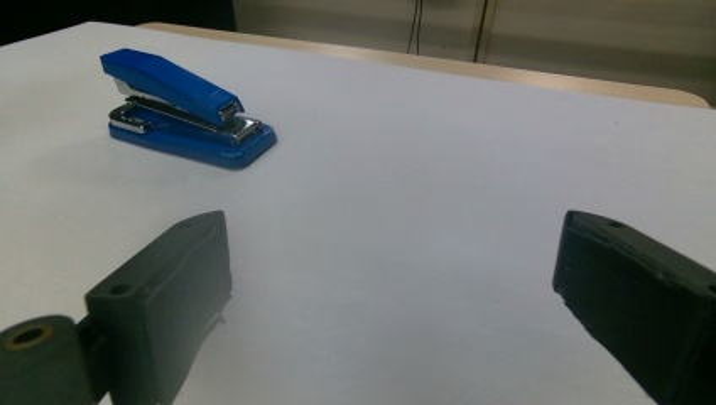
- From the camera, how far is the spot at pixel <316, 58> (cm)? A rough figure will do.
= 41
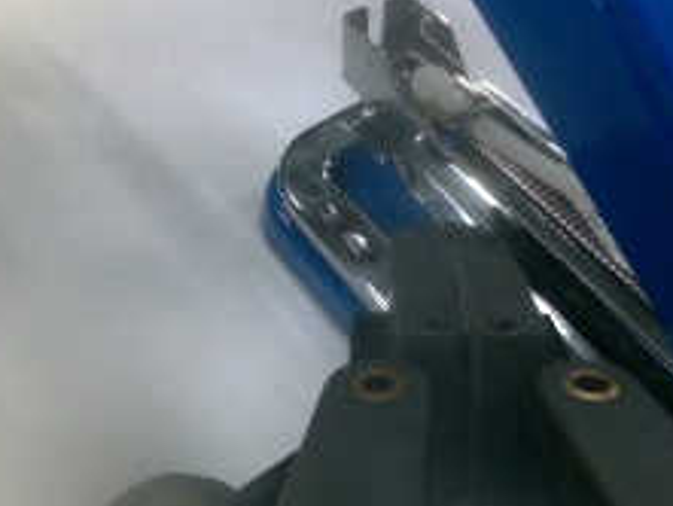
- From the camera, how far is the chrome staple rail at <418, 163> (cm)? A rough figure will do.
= 11
